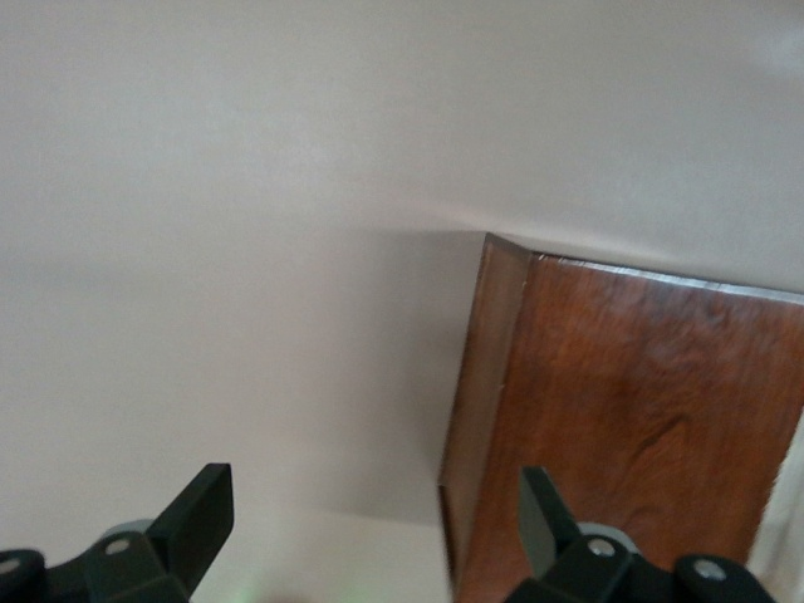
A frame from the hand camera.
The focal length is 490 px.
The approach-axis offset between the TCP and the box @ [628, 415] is 0.244 m.
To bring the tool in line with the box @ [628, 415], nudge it right.
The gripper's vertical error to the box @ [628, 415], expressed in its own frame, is 0.051 m down.
